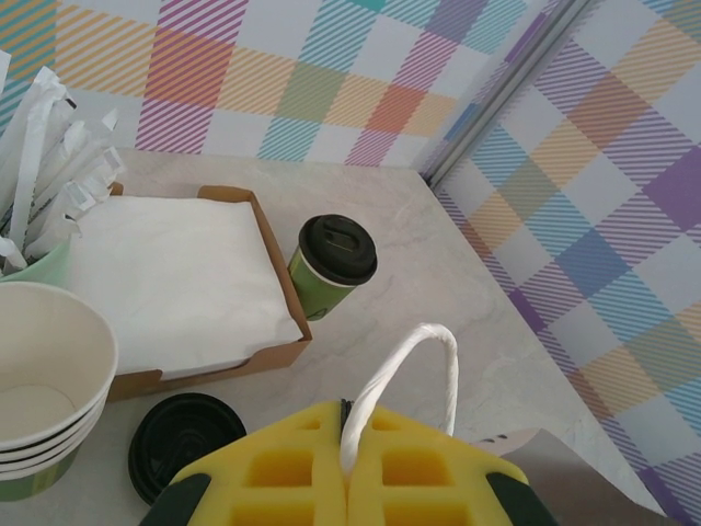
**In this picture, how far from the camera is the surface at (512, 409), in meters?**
~0.587 m

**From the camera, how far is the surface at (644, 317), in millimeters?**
~671 mm

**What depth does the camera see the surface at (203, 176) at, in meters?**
~0.582 m

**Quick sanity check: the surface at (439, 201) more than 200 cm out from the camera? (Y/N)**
N

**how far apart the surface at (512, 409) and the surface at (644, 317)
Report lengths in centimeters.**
~28.2 cm

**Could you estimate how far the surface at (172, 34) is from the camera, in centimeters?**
~46.0 cm

